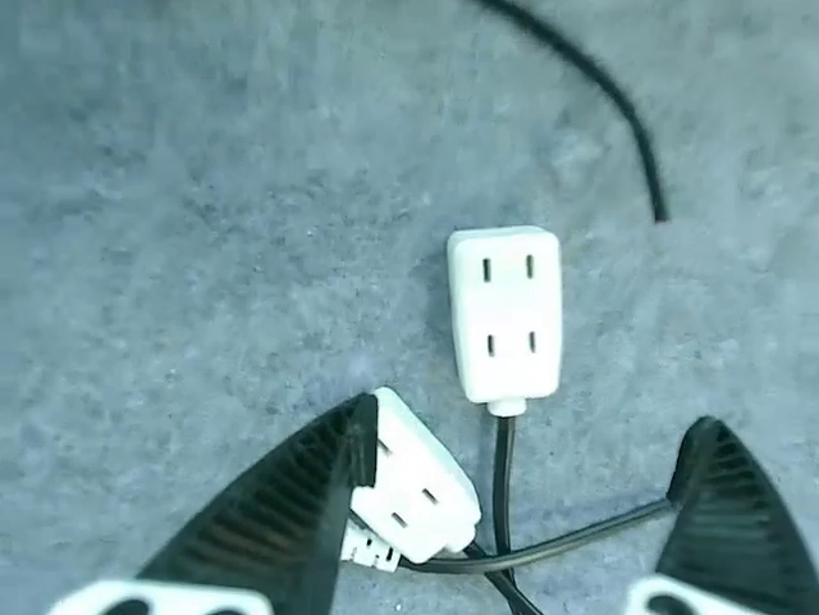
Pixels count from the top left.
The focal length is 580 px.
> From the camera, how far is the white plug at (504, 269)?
158 mm.
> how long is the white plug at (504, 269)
58 mm.
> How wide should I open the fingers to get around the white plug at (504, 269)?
30 mm.
